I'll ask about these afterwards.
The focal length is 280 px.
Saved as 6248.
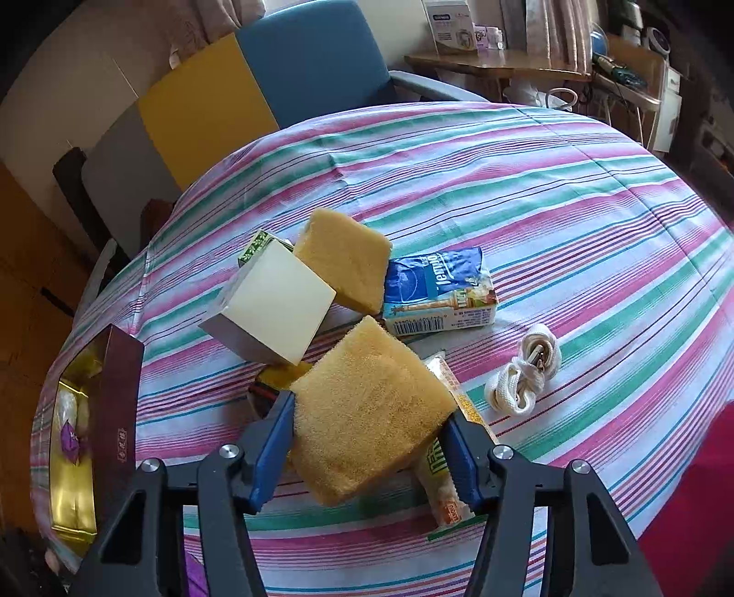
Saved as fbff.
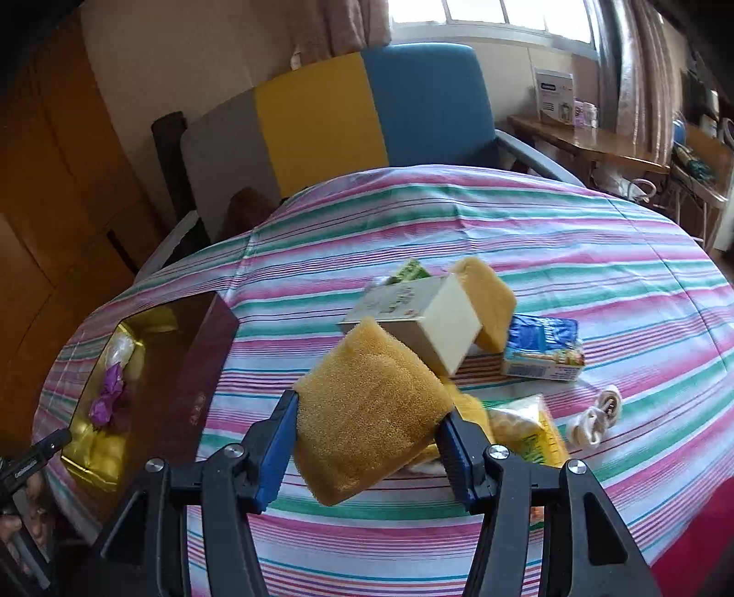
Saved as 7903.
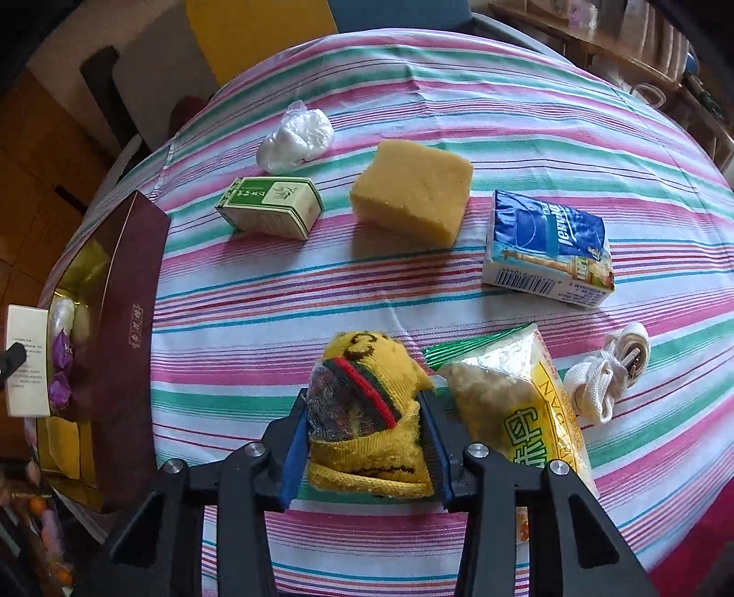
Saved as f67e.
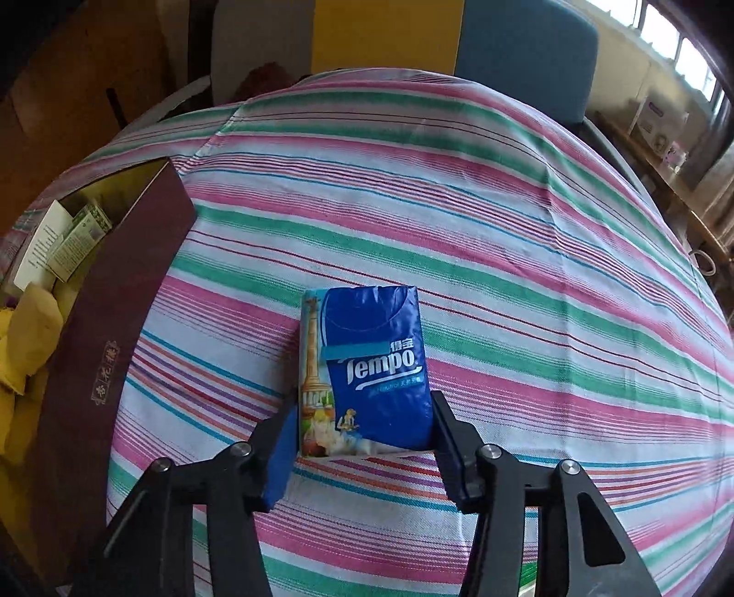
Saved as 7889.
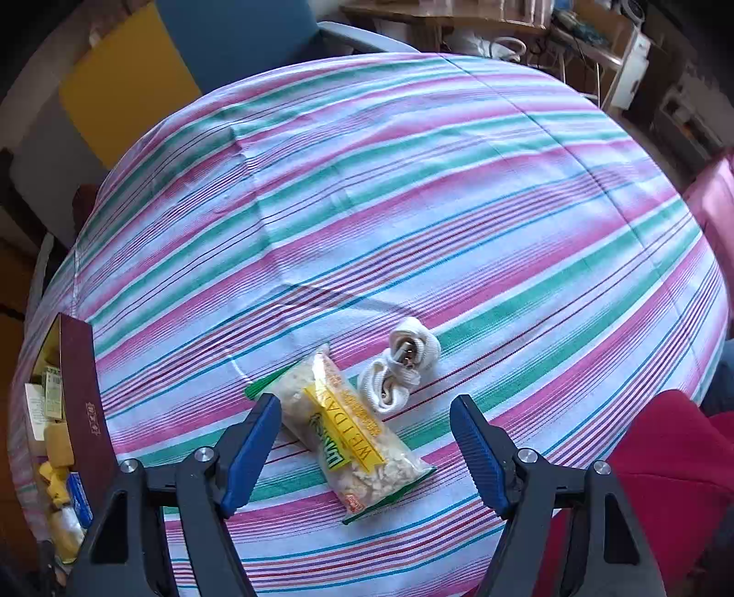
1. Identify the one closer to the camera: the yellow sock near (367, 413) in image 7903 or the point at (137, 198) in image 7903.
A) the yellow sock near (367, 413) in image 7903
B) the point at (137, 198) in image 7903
A) the yellow sock near (367, 413) in image 7903
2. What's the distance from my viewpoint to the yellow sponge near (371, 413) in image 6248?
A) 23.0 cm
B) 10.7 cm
B) 10.7 cm
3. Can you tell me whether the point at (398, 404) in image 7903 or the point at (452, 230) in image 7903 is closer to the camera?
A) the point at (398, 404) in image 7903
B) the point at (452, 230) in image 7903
A) the point at (398, 404) in image 7903
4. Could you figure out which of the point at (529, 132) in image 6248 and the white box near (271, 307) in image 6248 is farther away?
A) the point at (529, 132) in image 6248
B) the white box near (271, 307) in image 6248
A) the point at (529, 132) in image 6248
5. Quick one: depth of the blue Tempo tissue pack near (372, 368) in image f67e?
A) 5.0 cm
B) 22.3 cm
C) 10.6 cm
C) 10.6 cm
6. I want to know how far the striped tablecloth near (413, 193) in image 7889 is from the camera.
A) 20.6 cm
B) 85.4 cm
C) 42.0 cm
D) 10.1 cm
A) 20.6 cm
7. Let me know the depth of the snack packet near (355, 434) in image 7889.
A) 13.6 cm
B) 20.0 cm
A) 13.6 cm
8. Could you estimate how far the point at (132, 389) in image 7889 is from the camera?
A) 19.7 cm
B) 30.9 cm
A) 19.7 cm
